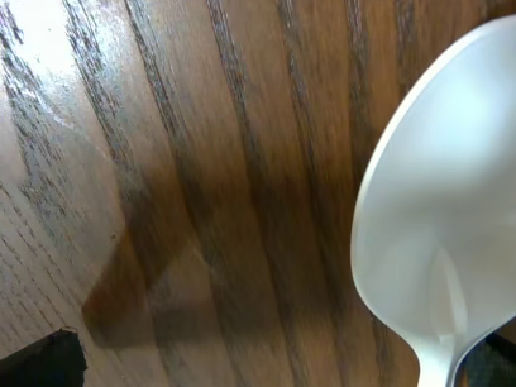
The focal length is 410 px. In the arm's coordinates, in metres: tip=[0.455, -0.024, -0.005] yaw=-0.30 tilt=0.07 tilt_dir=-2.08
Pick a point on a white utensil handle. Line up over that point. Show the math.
White utensil handle: pixel (436, 367)
Where the gripper would land: (265, 341)
Error right in the image ~ 0.038 m
Error up in the image ~ 0.003 m
Image right, in the arm's axes = (cos(yaw), sin(yaw)) = (cos(-0.30), sin(-0.30)) = (0.955, -0.296)
Image up, in the arm's axes = (-sin(yaw), cos(yaw)) = (0.296, 0.955)
Move = error right * image right + error up * image up = 0.038 * (0.955, -0.296) + 0.003 * (0.296, 0.955) = (0.037, -0.008) m
Goal = tip + move = (0.455, -0.024) + (0.037, -0.008) = (0.492, -0.032) m
Length of the move = sqrt(0.037**2 + (-0.008)**2) = 0.038 m
Lined up before the move (within 0.02 m)? 0.038 >= 0.02, so no
